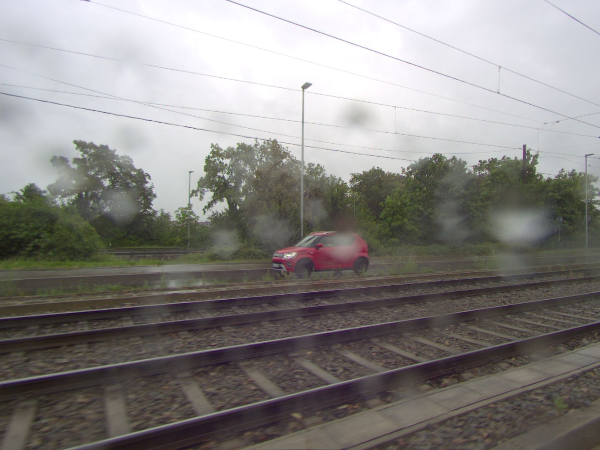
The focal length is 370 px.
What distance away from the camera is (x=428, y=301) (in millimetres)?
7873

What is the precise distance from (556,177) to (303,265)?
131ft

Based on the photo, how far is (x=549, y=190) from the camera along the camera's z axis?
1533 inches

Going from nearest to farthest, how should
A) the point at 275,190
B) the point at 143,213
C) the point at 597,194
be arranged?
the point at 275,190 < the point at 143,213 < the point at 597,194

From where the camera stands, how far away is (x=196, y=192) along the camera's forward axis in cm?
4545

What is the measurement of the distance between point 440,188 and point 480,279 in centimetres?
1418

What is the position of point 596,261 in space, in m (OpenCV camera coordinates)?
(14.79, 1.74, 18.18)

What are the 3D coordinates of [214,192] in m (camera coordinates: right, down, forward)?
(-10.52, -3.82, 45.62)

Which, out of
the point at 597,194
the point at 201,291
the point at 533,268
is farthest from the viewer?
the point at 597,194

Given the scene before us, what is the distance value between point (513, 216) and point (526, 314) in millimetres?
34374

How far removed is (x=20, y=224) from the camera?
53.0ft

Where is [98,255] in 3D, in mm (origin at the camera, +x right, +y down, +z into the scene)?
(-9002, 1341, 16667)

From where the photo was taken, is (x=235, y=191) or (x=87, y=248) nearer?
(x=87, y=248)

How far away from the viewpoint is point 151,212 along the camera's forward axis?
121 ft

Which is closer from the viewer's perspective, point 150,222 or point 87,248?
point 87,248

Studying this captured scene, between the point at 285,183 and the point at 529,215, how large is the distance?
25354mm

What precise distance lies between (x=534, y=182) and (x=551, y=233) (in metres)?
6.13

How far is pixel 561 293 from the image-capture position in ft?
27.2

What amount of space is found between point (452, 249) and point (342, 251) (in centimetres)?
1371

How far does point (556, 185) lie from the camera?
40.3 meters

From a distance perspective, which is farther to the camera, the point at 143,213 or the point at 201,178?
the point at 201,178

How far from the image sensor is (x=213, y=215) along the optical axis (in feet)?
145

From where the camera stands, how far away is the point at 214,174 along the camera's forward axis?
1885 inches
